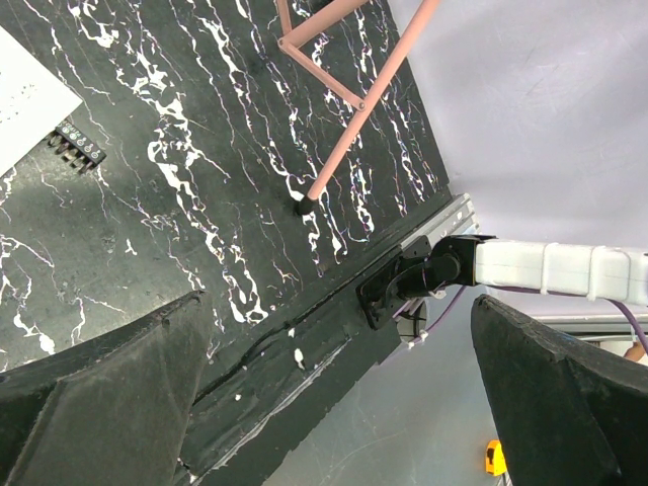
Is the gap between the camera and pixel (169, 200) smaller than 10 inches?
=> no
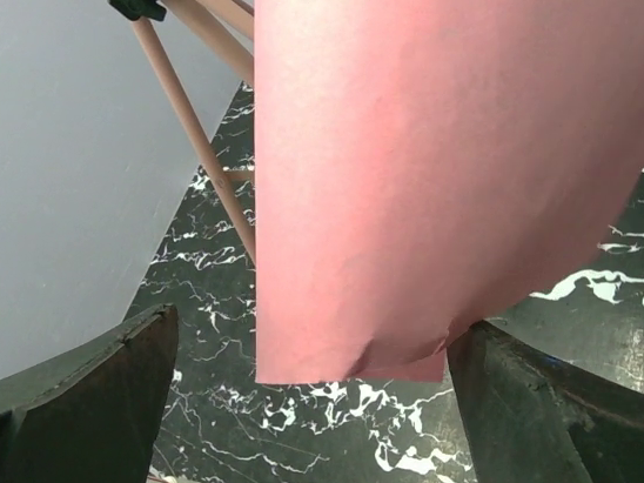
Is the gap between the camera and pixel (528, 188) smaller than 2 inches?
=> no
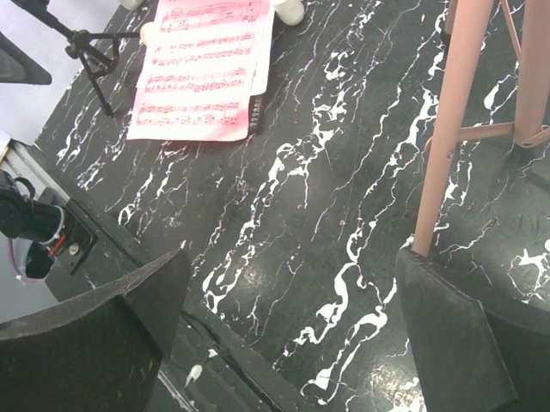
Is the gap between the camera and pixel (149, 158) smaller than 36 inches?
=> yes
